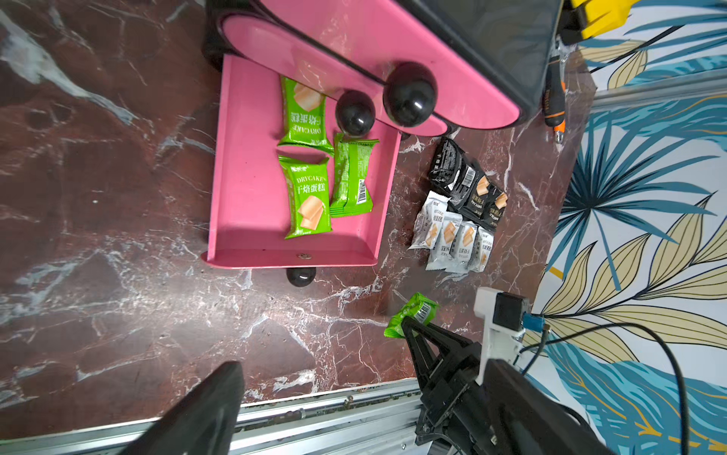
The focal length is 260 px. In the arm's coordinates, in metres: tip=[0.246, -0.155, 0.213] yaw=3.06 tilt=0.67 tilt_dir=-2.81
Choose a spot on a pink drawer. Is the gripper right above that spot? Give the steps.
Pink drawer: at (247, 189)
Spot straight below the gripper: (246, 245)
Error right in the picture: about 0.006 m
Error up in the picture: about 0.051 m
Picture right, in the arm's axes = (cos(yaw), sin(yaw)) = (cos(3.06), sin(3.06)) = (-0.997, 0.082)
Picture up, in the arm's axes = (-sin(yaw), cos(yaw)) = (-0.082, -0.997)
Move = error right * picture right + error up * picture up = 0.006 * (-0.997, 0.082) + 0.051 * (-0.082, -0.997) = (-0.010, -0.050) m
New position = tip + move = (0.246, -0.155) + (-0.010, -0.050) = (0.236, -0.205) m
Length of the move = sqrt((-0.010)^2 + (-0.050)^2) = 0.051 m
Lined up (within 0.02 m)? 0.051 >= 0.02, so no
